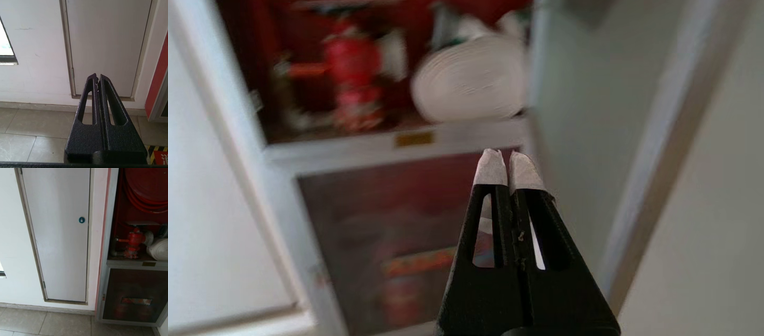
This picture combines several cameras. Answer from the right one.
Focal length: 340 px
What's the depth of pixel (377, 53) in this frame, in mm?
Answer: 734 mm
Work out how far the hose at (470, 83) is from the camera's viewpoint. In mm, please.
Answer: 801 mm
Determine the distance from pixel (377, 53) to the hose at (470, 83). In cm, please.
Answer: 21.5 cm
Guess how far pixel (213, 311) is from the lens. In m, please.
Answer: 1.200 m
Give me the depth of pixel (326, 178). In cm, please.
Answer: 79.8 cm
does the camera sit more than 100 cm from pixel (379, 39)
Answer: no
